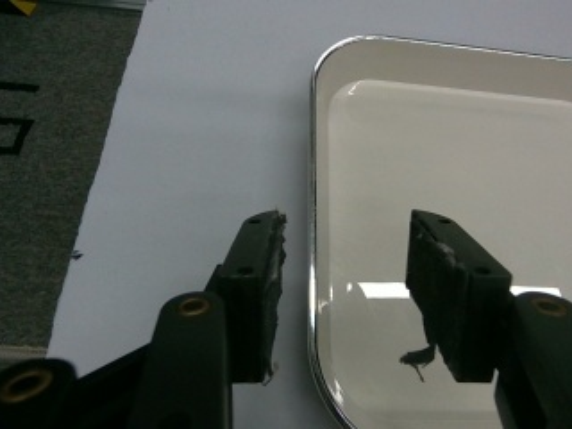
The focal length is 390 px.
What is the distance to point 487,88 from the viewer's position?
181 millimetres

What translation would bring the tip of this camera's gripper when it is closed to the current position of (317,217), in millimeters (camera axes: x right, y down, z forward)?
(-8, -7, 11)

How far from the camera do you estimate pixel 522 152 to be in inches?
6.61

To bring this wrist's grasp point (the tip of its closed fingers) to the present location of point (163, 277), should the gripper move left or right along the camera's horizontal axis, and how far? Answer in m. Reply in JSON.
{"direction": "left", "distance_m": 0.059}

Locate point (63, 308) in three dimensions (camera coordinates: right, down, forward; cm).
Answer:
(-6.9, 2.9, 12.6)

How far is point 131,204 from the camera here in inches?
5.68

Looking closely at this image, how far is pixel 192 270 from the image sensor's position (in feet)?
0.44

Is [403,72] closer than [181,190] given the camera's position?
No

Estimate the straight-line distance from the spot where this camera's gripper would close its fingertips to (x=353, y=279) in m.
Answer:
0.03

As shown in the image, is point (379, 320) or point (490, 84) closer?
point (379, 320)

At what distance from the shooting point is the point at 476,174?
161 millimetres

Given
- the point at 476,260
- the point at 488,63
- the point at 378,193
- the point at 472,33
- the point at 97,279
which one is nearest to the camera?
the point at 476,260

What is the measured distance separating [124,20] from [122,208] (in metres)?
1.10

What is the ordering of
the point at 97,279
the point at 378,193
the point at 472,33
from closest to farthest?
the point at 97,279 → the point at 378,193 → the point at 472,33

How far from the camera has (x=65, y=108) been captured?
0.92 metres

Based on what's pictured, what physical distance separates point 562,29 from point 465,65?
87 millimetres

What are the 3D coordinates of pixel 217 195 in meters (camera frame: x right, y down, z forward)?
(-0.026, -0.007, 0.148)

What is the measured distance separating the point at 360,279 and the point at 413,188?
0.05 meters

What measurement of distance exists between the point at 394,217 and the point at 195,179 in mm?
78

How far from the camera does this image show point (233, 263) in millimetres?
77

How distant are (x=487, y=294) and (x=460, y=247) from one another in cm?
1.2

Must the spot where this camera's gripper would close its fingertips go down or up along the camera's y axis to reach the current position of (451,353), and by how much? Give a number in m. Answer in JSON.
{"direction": "down", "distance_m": 0.020}

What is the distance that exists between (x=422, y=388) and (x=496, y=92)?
0.14 m

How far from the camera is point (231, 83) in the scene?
0.567 feet

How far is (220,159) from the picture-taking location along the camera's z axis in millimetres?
155

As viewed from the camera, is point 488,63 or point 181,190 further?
point 488,63

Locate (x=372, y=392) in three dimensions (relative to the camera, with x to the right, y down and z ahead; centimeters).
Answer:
(2.8, 5.7, 12.2)
